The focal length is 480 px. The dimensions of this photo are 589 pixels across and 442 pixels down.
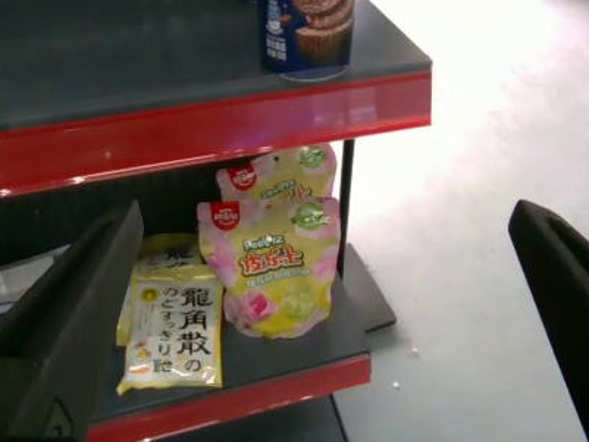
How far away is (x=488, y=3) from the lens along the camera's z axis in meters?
2.622

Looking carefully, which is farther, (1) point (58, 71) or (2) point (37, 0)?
(2) point (37, 0)

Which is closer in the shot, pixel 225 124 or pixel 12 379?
pixel 12 379

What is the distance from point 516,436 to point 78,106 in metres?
1.154

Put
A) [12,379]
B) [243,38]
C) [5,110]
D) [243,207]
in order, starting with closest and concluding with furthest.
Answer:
[12,379] < [5,110] < [243,38] < [243,207]

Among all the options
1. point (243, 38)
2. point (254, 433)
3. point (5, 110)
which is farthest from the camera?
point (254, 433)

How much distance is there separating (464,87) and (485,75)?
0.472ft

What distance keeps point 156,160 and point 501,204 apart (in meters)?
1.497

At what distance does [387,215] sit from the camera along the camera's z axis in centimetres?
155.6

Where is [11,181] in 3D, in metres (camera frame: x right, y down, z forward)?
(-0.182, -0.025, 0.305)

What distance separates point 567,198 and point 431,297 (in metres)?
0.700

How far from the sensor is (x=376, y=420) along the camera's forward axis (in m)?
1.096

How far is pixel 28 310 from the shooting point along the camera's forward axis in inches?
3.26

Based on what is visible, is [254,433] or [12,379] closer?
[12,379]

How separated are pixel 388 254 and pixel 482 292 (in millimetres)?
282

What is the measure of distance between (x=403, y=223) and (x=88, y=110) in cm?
131.6

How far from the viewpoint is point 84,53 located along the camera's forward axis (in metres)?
0.370

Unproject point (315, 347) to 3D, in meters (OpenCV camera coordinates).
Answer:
(0.028, 0.175, 0.659)

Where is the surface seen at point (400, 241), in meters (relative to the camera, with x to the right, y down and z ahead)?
(0.324, 0.064, 1.478)

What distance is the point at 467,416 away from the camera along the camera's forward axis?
111.1 cm

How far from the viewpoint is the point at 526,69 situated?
7.053 ft

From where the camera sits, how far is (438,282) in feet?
4.501

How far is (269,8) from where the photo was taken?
31.3 cm
